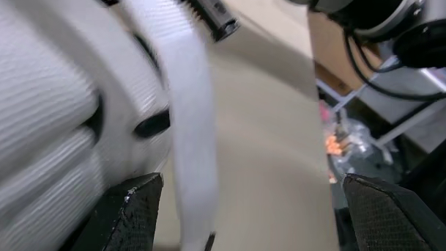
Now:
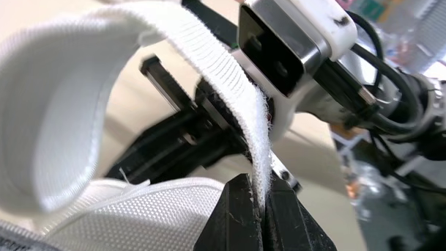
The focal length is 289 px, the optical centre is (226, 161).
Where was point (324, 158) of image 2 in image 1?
[295, 63]
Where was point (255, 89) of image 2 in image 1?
out of view
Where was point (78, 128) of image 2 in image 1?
out of view
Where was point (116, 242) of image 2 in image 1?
out of view
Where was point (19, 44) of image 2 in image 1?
out of view
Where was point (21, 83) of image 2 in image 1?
out of view
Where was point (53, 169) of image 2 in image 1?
out of view
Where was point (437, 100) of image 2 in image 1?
out of view
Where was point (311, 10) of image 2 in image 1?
out of view
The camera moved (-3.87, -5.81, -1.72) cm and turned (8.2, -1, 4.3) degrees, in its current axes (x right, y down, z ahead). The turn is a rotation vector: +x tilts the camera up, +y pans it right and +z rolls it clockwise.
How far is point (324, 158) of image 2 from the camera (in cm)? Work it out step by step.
In image 1: (295, 63)
Lens distortion: small
Corrected for the turn = (295, 63) rotated by (-8.2, 1, -4.3) degrees = (292, 102)
Disparity in y = 102 - 158 = -56 px
Pixels from centre = 102 - 161 = -59 px
Depth = (focal length * move down - pixels from centre * move ahead) / disparity = (289 * (-5.81) - (-59) * (-1.72)) / (-56) = (-1679.09 - 101.48) / (-56) = -1780.57 / (-56) = 31.8 cm
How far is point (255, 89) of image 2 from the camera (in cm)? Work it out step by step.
In image 1: out of view, so can't triangulate
Depth: about 9.0 cm
